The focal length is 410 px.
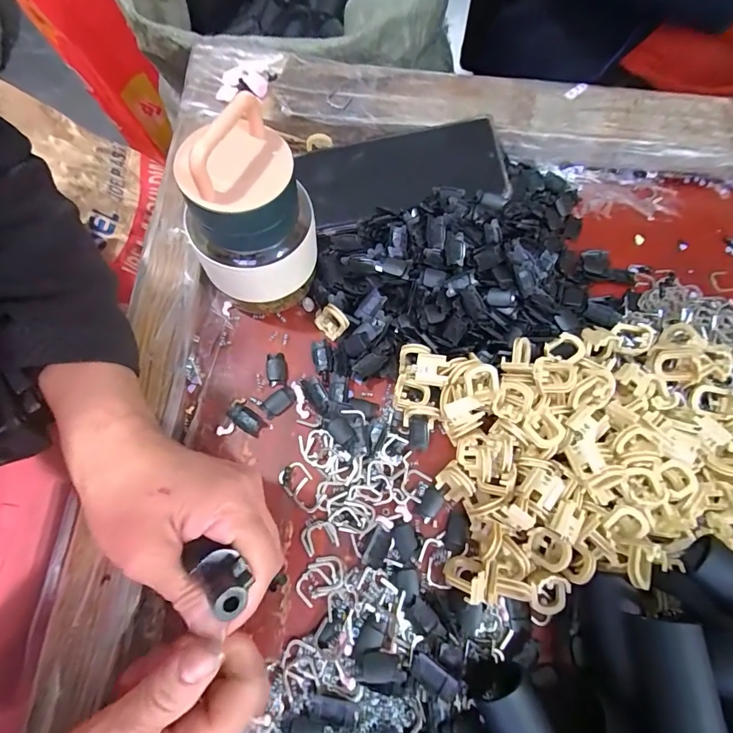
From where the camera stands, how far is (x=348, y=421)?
27.2cm

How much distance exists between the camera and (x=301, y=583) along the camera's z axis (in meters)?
0.246

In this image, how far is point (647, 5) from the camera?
358 millimetres

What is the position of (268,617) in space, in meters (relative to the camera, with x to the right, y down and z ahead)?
(-0.058, 0.149, 0.241)

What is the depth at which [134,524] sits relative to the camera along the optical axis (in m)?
0.172

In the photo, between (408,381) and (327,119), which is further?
(327,119)

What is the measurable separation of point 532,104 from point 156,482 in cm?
39.3

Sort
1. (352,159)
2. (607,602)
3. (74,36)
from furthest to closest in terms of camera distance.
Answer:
(74,36) > (352,159) > (607,602)

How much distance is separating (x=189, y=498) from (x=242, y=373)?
123 millimetres

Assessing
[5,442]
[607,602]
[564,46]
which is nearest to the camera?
[5,442]

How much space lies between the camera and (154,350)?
27.4 cm

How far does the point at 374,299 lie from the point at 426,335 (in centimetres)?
4.6

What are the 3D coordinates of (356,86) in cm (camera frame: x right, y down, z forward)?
(-0.8, -23.5, 34.2)

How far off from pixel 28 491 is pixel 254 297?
0.590ft

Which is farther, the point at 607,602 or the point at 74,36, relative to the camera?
the point at 74,36

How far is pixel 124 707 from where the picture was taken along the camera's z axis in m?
0.158

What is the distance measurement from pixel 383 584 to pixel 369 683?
48mm

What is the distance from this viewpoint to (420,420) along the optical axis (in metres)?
0.276

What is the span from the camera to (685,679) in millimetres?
190

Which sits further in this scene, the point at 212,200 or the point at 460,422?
the point at 460,422

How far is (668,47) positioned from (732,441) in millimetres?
390

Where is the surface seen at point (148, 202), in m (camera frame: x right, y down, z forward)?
(-0.376, -0.283, 0.701)

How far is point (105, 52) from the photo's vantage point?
24.69 inches
